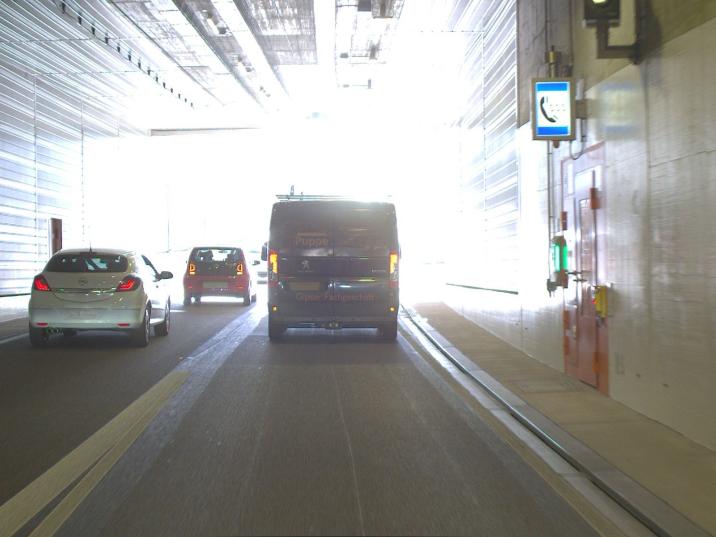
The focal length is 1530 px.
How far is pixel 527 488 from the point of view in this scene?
9.52m

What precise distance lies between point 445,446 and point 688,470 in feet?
6.69

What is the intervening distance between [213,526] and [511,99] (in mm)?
16007

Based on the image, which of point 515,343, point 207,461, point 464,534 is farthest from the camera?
point 515,343

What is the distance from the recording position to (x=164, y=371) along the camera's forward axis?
17.8 metres

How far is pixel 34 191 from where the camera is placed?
2930 cm

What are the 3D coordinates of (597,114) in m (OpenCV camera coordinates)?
(2.41, -1.54, 15.46)

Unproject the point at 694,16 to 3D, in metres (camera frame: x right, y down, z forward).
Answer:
(2.51, -1.87, 11.48)

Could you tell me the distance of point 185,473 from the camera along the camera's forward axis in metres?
10.1

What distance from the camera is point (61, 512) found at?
8667 millimetres

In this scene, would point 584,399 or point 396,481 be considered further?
point 584,399

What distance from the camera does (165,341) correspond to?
75.0ft

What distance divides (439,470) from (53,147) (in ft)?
73.3

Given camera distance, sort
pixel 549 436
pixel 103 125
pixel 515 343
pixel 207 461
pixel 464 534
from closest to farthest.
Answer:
pixel 464 534 → pixel 207 461 → pixel 549 436 → pixel 515 343 → pixel 103 125

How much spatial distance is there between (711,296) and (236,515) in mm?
4280

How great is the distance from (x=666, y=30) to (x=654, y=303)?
7.53ft

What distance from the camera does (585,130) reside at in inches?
607

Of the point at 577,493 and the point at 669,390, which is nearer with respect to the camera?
the point at 577,493

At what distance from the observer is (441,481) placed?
31.9ft

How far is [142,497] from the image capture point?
9.14m

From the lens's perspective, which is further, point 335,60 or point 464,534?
point 335,60

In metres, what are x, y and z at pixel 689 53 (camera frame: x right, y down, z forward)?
(2.51, -1.61, 11.64)

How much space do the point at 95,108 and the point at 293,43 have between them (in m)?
9.46
